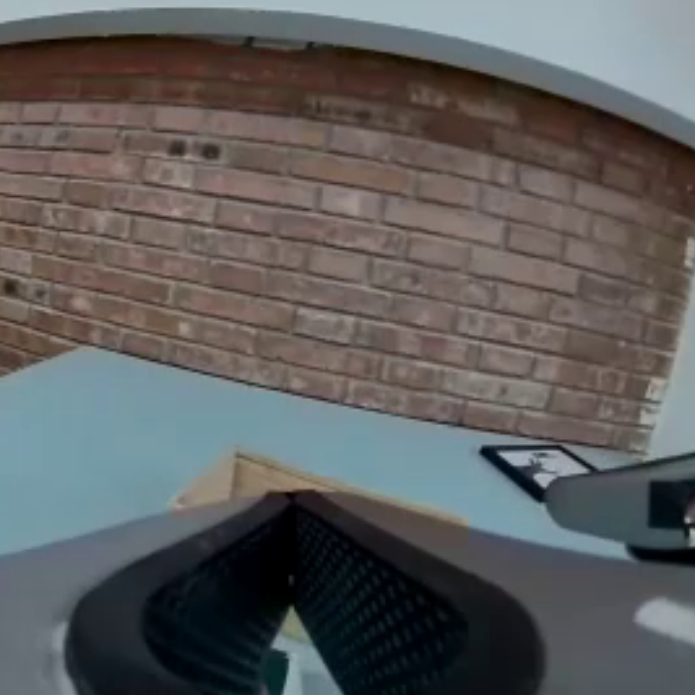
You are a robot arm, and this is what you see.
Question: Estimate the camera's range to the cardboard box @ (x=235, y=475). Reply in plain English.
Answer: The cardboard box @ (x=235, y=475) lies at roughly 37.4 cm from the camera.

